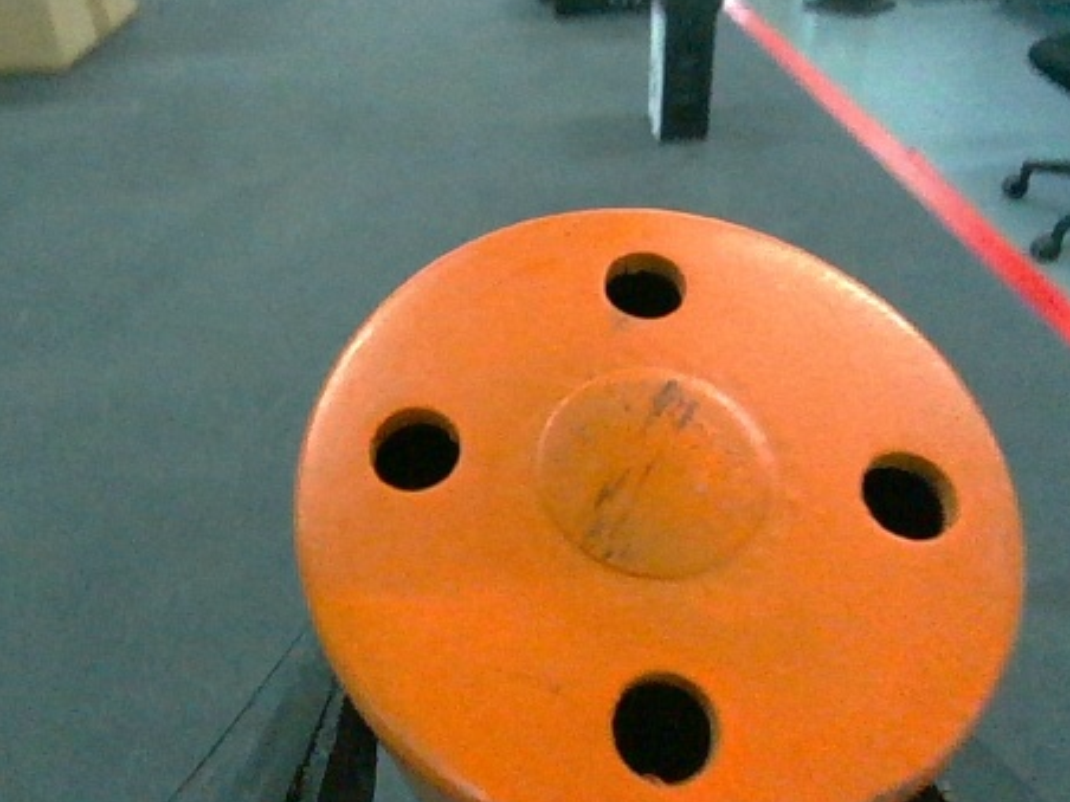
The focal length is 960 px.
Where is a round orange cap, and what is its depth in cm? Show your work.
Location: (656, 538)
Opposite edges: (347, 694), (962, 387)
Span in the image = sqrt((962 - 347)**2 + (694 - 387)**2) = 687 px
True span ~ 4.9 cm
Distance = focal length * true span / span in the image = 960 * 4.9 / 687 = 6.8 cm
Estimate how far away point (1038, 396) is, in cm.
49.3
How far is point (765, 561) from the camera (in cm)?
6.4
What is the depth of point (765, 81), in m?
0.918
